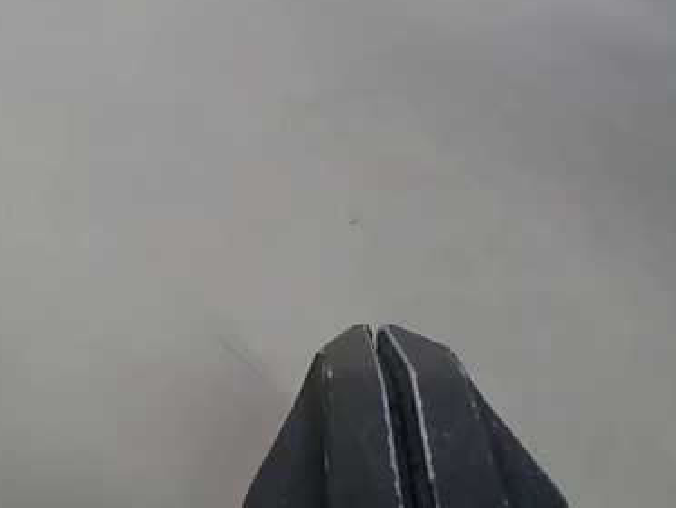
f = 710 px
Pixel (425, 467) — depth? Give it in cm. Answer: 6.3 centimetres
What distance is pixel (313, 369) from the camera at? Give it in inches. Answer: 3.1 inches
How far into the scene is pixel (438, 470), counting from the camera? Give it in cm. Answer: 6.3 centimetres
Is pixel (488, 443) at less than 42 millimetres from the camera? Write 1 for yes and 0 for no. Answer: 0
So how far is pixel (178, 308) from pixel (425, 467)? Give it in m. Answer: 0.100 metres
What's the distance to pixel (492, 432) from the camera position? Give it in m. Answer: 0.069 metres
